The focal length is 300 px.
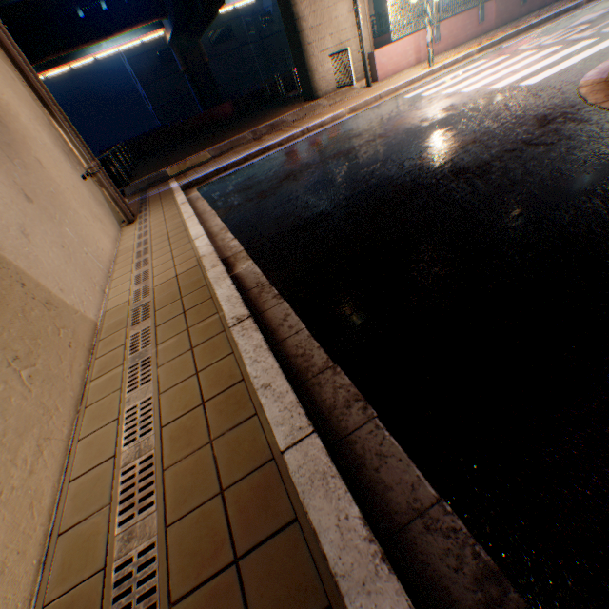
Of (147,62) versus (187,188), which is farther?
(147,62)

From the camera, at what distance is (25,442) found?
6.57 feet

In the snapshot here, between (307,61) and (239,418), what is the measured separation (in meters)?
14.5

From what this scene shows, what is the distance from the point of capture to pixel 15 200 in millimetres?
3490

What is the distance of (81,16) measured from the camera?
73.9 ft

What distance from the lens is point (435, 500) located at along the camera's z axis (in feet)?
5.00

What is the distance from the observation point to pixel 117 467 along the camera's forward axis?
2041 millimetres

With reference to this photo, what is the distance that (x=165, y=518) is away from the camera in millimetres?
1684

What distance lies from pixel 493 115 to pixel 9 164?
7600 mm

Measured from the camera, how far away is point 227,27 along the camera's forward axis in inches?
1698

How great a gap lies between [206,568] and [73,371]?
228 cm

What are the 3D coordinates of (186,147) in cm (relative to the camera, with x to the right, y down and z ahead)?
(-586, -781, 1519)

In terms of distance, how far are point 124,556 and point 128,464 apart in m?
0.55

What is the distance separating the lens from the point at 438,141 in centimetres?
552

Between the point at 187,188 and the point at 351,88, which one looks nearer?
the point at 187,188

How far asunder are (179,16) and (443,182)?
3085 centimetres

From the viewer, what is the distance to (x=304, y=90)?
1330 centimetres

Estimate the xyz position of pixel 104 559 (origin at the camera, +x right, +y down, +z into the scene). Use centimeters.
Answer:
(-107, 136, 162)

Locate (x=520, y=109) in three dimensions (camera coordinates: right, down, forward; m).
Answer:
(3.83, -3.44, 5.39)

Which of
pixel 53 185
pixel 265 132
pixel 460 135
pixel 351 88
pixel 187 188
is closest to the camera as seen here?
pixel 53 185

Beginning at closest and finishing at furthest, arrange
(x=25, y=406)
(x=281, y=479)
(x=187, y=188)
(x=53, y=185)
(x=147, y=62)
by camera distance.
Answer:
(x=281, y=479) → (x=25, y=406) → (x=53, y=185) → (x=187, y=188) → (x=147, y=62)

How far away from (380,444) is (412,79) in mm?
12552

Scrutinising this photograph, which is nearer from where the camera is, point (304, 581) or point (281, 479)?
point (304, 581)
